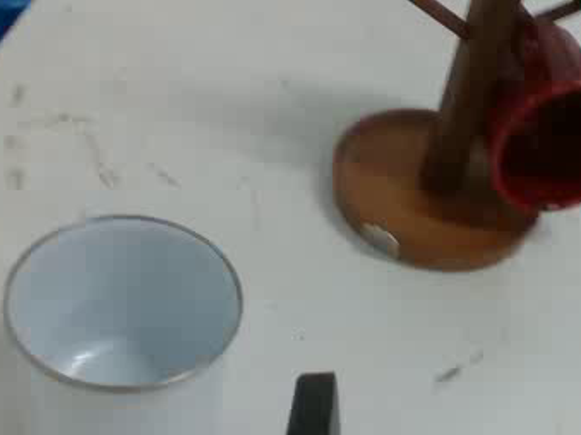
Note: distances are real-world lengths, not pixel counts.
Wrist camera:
What distance is there between the spot at (405, 264) and the spot at (275, 189)? Answer: 10.4 centimetres
How much further from the camera does the spot at (420, 91) appear to be than the spot at (556, 321)? Answer: 14.4 centimetres
From the camera, how far is the spot at (405, 264)? Answer: 66.6 centimetres
What's the z-distance of the spot at (328, 280) from the camera? Answer: 65.2 centimetres
Depth estimate for the spot at (297, 168), please. Answer: 71.8 centimetres
Distance between the spot at (556, 321) and the spot at (280, 16) please Answer: 34.2 centimetres
does the spot at (275, 189) sit closer to the lens than the spot at (280, 16) does
True or false? Answer: true
